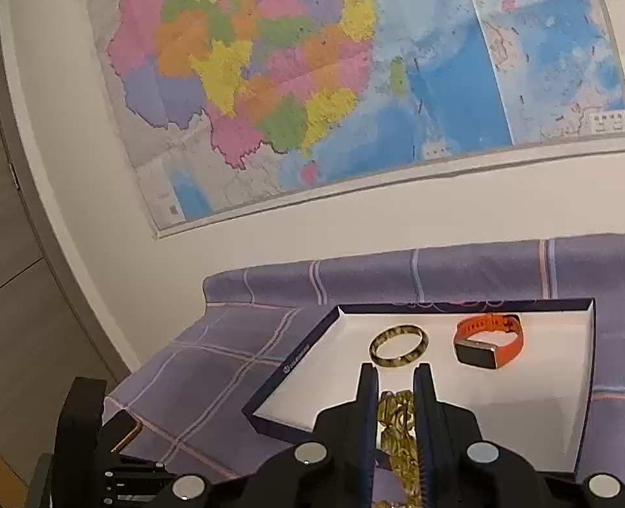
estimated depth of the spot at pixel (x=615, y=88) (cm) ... 28.0
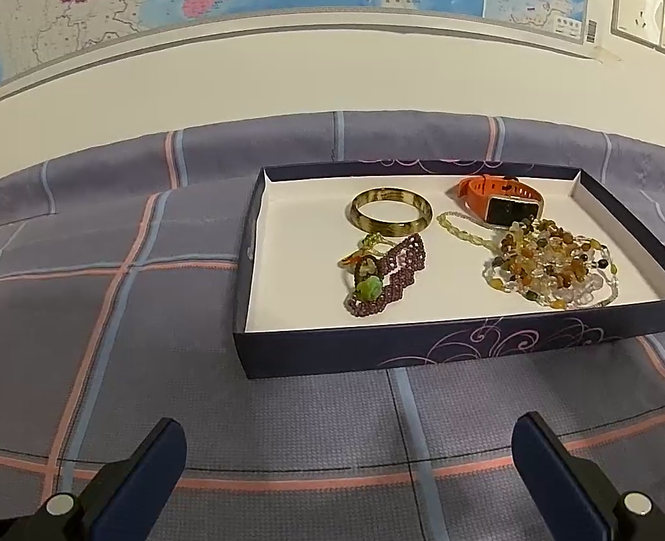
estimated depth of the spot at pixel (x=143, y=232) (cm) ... 30.0
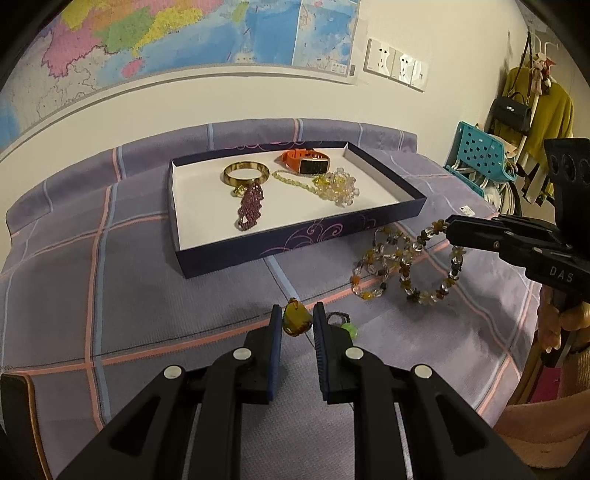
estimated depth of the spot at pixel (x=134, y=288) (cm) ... 15.3
